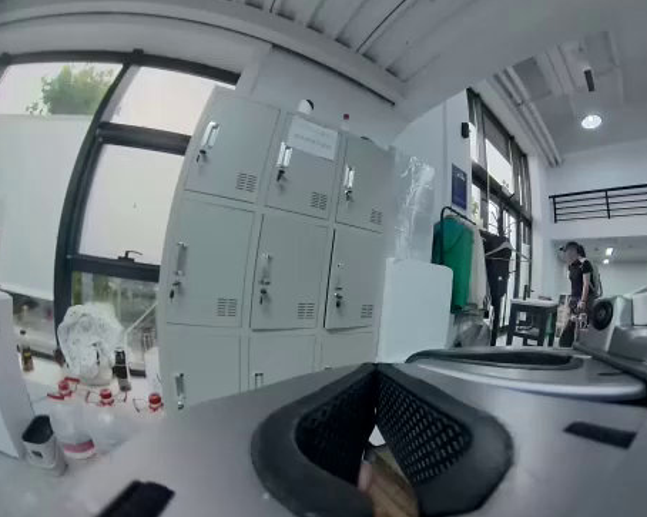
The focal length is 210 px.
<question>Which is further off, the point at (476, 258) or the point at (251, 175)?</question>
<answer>point at (476, 258)</answer>
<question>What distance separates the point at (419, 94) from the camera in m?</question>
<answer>1.38</answer>
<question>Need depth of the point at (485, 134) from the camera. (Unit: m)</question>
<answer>2.85</answer>
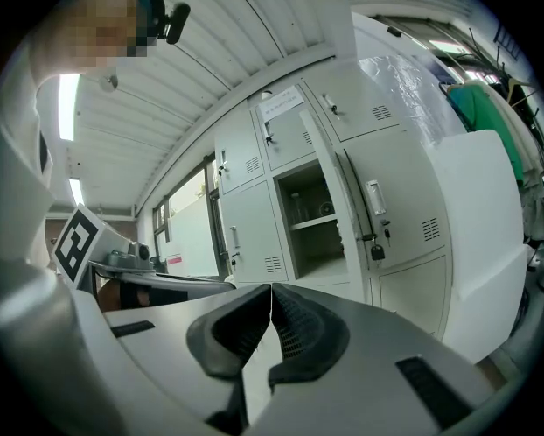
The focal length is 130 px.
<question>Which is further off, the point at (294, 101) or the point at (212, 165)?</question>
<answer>point at (212, 165)</answer>
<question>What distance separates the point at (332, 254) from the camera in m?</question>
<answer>0.70</answer>
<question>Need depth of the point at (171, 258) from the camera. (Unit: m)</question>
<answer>1.34</answer>
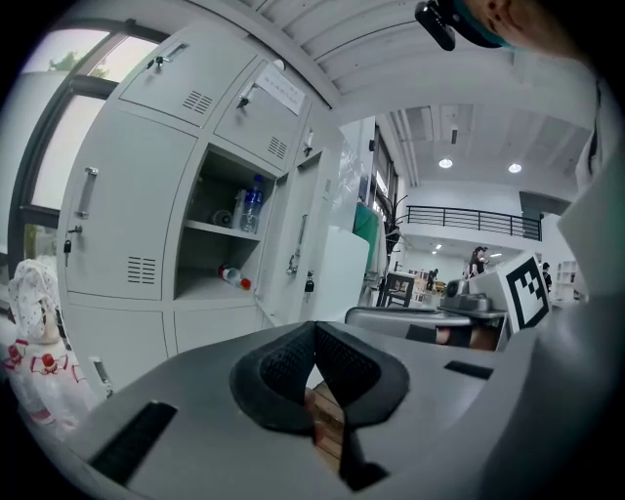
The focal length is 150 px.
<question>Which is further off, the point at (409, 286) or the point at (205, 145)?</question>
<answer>point at (409, 286)</answer>
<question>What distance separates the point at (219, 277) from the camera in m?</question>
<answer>0.56</answer>
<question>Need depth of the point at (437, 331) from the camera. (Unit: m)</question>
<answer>0.08</answer>
